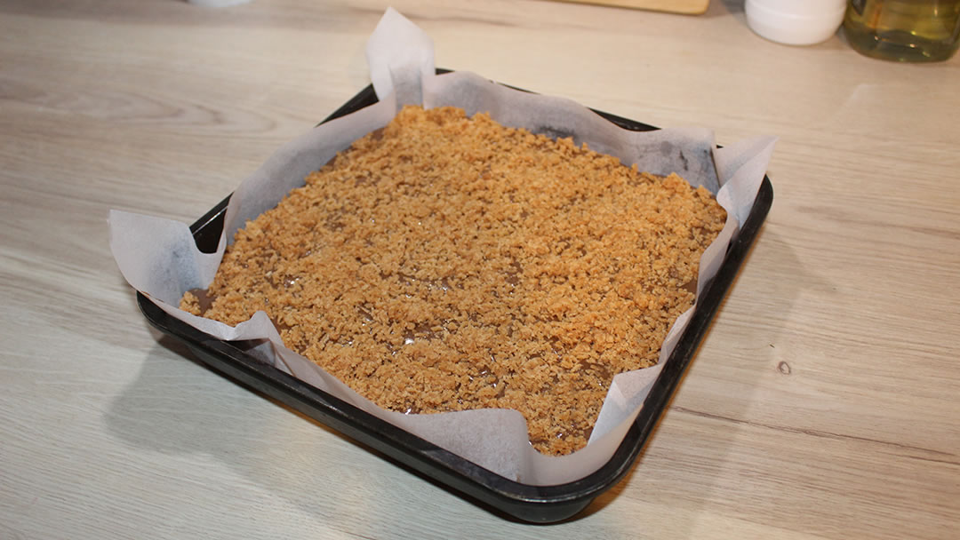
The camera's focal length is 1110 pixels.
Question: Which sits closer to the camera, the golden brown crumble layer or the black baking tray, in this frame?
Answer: black baking tray

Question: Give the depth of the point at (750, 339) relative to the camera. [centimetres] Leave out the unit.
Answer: 61.0

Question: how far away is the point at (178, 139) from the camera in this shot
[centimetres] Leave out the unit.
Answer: 77.3

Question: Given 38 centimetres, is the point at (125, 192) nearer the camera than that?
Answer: no

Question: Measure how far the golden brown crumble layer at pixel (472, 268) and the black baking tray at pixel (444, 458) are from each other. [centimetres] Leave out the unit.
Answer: 13.7

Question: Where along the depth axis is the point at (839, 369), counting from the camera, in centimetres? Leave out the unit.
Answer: 59.4

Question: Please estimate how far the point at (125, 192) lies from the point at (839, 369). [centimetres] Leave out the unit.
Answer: 45.8

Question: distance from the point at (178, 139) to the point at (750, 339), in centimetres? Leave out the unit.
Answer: 41.3

